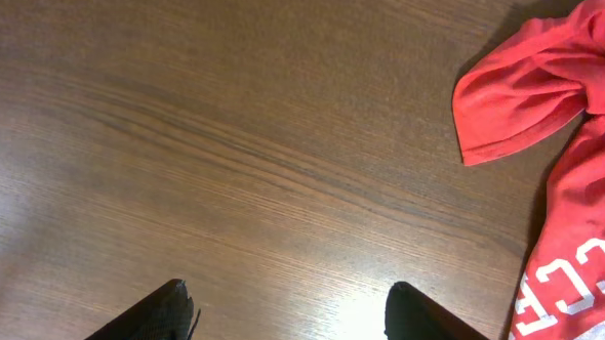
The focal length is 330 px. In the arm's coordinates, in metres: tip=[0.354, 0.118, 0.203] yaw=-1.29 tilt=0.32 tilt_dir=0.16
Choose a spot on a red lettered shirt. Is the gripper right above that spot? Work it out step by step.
Red lettered shirt: pixel (573, 260)
Going straight down, the gripper lands at: (278, 188)
Gap right in the picture ≈ 0.267 m
Gap up in the picture ≈ -0.062 m
Picture right, in the arm's axes = (cos(yaw), sin(yaw)) = (cos(-1.29), sin(-1.29)) = (0.277, -0.961)
Picture up, in the arm's axes = (-sin(yaw), cos(yaw)) = (0.961, 0.277)
Move = gap right * picture right + gap up * picture up = 0.267 * (0.277, -0.961) + (-0.062) * (0.961, 0.277) = (0.014, -0.274) m
New position = tip + move = (0.354, 0.118) + (0.014, -0.274) = (0.368, -0.156) m
Length of the move = sqrt(0.014^2 + (-0.274)^2) = 0.274 m
Lined up (within 0.02 m)? 0.274 >= 0.02, so no
